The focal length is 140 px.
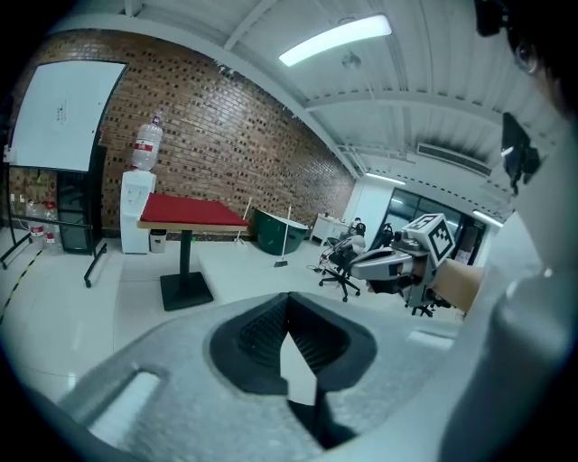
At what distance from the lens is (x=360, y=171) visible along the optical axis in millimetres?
4424

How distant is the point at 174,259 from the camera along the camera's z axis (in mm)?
1256

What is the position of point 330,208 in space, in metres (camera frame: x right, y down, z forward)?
(1.308, -0.629, 4.148)

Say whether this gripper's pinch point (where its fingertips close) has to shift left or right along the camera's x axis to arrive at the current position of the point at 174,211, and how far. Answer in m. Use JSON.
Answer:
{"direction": "left", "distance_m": 0.647}

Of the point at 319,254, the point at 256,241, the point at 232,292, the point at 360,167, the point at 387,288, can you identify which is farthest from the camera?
the point at 360,167

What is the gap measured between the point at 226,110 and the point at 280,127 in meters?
0.928

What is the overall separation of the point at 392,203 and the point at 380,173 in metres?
1.140

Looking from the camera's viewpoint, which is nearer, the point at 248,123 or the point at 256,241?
the point at 248,123

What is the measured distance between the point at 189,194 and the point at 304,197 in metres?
2.305

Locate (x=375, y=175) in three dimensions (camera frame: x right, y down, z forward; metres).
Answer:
(3.040, -1.874, 4.135)

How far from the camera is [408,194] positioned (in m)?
3.799

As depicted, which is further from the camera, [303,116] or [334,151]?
[334,151]

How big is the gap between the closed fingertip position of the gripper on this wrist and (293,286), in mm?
1647

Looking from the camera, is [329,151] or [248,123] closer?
[248,123]

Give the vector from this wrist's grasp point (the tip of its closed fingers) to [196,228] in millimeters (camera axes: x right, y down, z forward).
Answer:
(-480, -54, 516)

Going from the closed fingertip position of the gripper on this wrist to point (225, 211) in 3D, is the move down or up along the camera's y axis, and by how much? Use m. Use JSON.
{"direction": "up", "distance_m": 0.184}

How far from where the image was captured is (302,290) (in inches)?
63.37

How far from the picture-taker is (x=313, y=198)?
10.940 ft

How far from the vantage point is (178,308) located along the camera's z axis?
774 millimetres

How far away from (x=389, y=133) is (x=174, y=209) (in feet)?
11.675

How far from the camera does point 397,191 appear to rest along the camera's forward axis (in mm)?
4015

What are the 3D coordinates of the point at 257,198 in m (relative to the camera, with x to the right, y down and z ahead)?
(-0.520, -0.528, 2.269)

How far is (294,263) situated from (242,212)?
47.84 inches

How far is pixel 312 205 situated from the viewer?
3441 mm

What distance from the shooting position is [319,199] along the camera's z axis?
3535 mm

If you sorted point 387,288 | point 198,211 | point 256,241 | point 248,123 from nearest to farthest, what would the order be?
point 387,288, point 198,211, point 248,123, point 256,241

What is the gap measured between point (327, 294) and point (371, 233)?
3.783m
